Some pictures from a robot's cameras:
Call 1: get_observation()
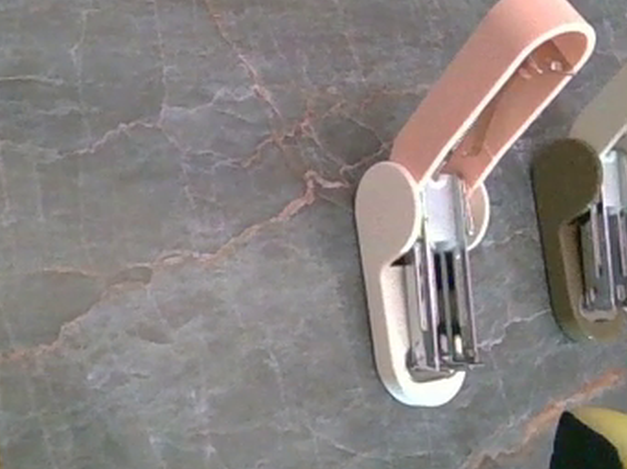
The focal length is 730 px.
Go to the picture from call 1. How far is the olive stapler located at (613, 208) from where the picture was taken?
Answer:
9.1 in.
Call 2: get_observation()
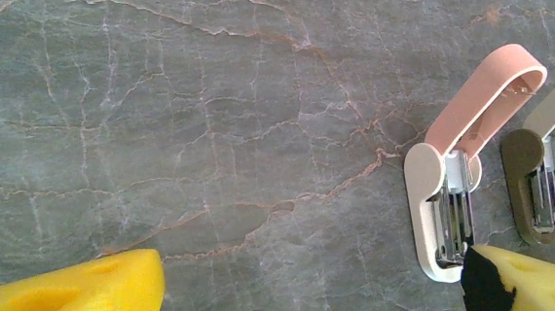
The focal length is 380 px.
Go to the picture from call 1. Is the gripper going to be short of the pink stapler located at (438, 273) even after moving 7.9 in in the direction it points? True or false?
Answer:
False.
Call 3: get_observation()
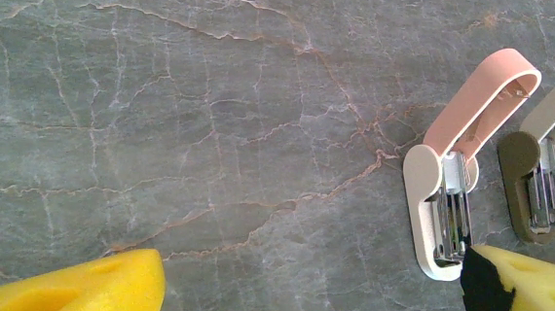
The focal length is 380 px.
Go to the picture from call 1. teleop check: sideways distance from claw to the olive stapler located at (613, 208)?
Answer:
Should be 4.3 in right.
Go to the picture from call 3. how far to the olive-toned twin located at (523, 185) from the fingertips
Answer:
I estimate 7.2 in.
